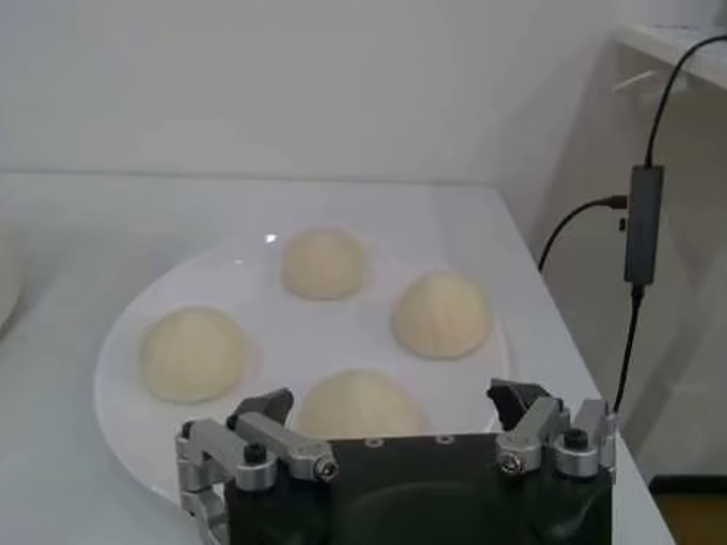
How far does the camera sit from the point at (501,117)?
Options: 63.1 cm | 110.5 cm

63.1 cm

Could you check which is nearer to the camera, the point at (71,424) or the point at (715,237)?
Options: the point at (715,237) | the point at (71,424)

the point at (71,424)

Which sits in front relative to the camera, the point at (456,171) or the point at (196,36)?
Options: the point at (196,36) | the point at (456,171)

the point at (196,36)

